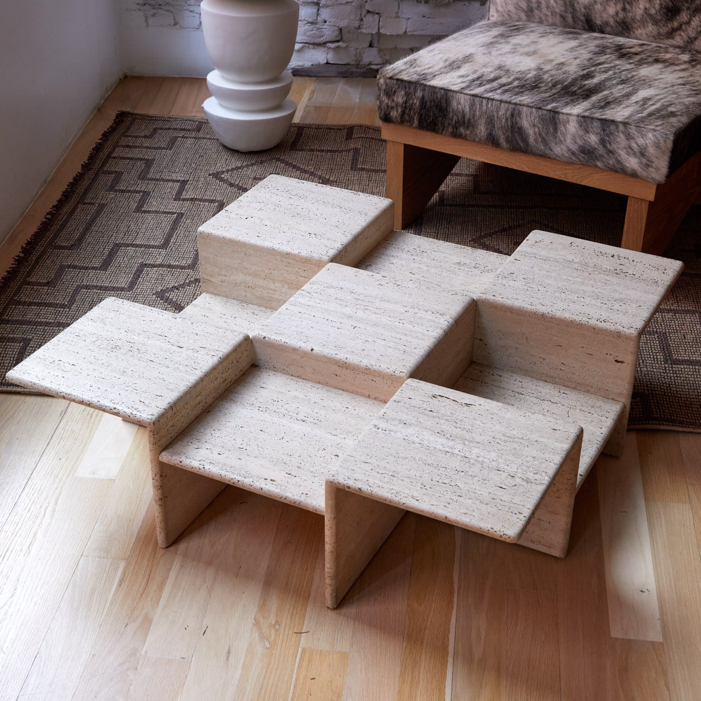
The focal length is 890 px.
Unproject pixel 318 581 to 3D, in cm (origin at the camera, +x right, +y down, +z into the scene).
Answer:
(-5, 33, 127)

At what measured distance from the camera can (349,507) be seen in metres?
1.15

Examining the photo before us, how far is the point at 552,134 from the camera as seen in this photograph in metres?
1.80

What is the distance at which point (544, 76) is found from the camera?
1902mm

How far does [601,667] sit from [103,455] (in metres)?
0.85

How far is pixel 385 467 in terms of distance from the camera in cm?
108

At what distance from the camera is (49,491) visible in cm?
142

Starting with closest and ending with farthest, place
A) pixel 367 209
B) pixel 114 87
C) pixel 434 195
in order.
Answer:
pixel 367 209, pixel 434 195, pixel 114 87

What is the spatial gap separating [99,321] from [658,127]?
109cm

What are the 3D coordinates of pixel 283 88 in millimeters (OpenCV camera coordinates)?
(-184, -720, 2434)

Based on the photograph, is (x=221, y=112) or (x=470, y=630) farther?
(x=221, y=112)

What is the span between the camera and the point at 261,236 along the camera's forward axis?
1.56 m

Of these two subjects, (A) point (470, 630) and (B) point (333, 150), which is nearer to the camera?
(A) point (470, 630)

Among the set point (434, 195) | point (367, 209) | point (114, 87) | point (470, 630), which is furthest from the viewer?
point (114, 87)

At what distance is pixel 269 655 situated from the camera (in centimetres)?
116

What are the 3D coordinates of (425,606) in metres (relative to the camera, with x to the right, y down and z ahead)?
(0.10, 0.35, 1.23)

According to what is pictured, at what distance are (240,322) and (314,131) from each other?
3.98ft

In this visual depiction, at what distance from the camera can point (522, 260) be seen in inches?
59.4

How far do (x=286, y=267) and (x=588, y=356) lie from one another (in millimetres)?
534

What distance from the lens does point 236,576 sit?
1275 millimetres

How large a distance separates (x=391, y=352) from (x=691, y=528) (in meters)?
0.53

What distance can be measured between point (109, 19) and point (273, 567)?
7.18 feet
